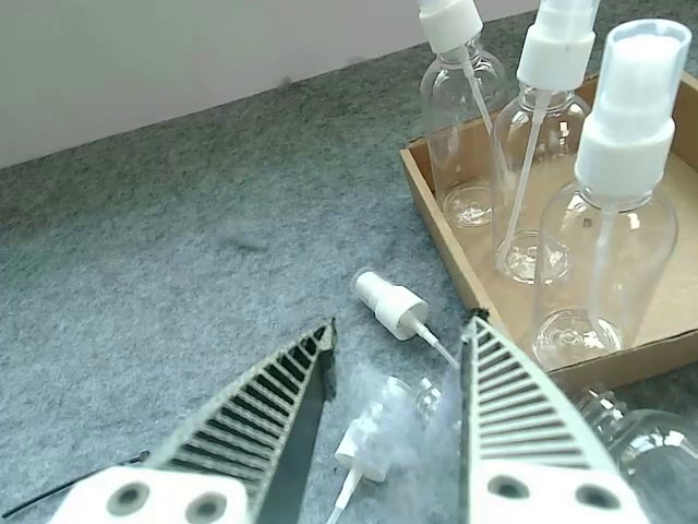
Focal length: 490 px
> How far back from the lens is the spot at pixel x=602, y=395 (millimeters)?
195 millimeters
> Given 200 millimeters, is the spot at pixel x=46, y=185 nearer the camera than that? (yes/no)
no
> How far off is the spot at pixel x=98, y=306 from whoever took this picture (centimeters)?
31.9 centimeters
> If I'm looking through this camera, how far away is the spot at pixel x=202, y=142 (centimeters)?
40.9 centimeters
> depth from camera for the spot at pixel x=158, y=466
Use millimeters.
82 millimeters
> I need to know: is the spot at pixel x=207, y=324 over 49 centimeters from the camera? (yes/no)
no
